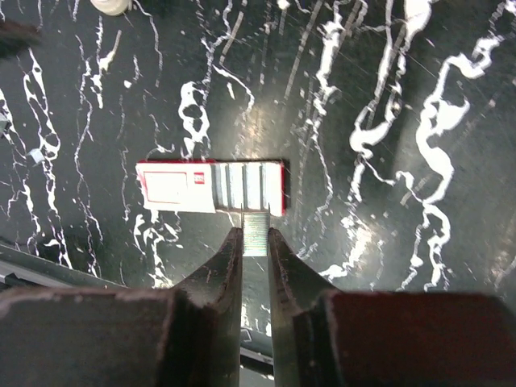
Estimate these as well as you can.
Determine the physical width of the staples at column 256, row 224. Answer in m.

Measured across, the staples at column 256, row 224 comes to 0.01 meters.

Which one is farther, camera-wise: the desk at column 403, row 81 or the staples at column 256, row 224?

In this photo, of the desk at column 403, row 81 and the staples at column 256, row 224, the more distant one is the desk.

How far is the red-white box at column 211, row 187 from where the picture was taken (m)?

The distance from the camera to the red-white box at column 211, row 187 is 0.24 meters.

What distance is there between the desk at column 403, row 81 and the staples at column 256, row 224 (m)?

The distance of the desk at column 403, row 81 from the staples at column 256, row 224 is about 0.13 meters.

how long the staples at column 256, row 224 in real life
Answer in m.

In the real world, the longest dimension of the staples at column 256, row 224 is about 0.02 meters.

